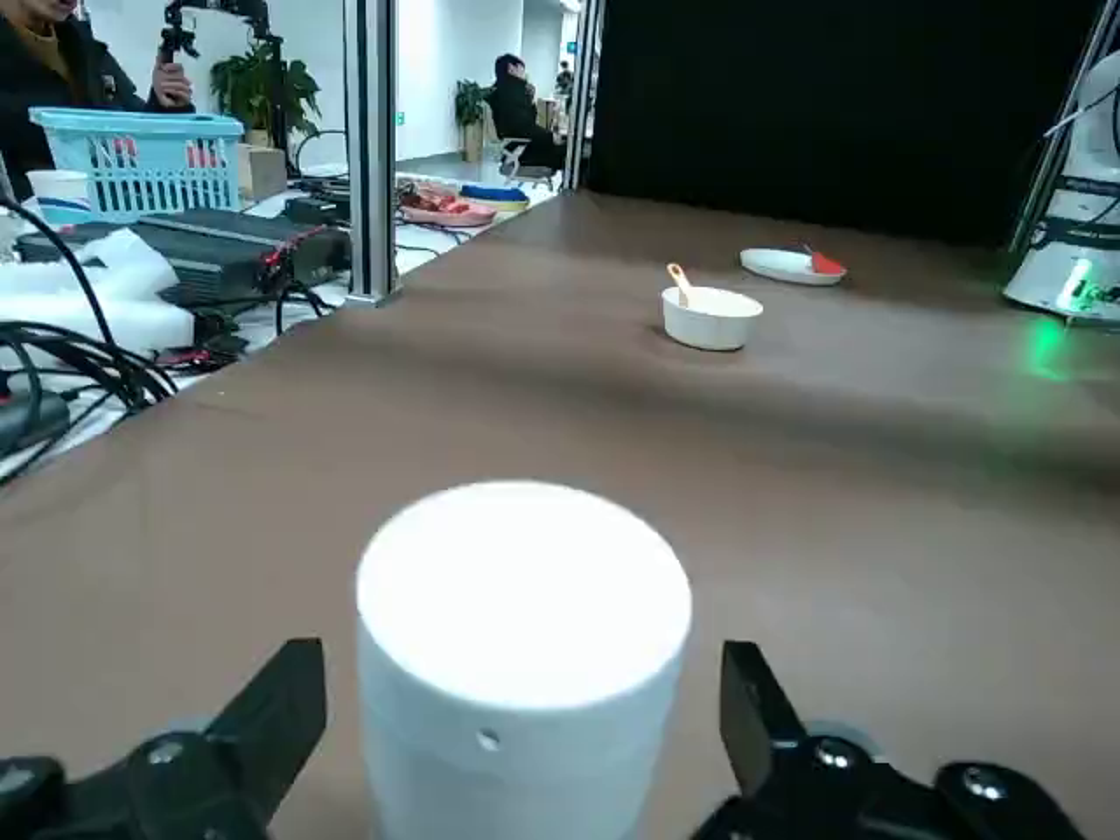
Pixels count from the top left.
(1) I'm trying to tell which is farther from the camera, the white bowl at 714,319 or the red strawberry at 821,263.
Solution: The red strawberry, by depth.
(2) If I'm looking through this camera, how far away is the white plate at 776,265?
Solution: It's roughly 118.8 cm from the lens.
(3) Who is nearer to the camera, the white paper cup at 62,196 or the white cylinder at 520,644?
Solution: The white cylinder is closer to the camera.
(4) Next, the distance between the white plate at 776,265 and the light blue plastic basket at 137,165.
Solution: Close to 104.6 cm.
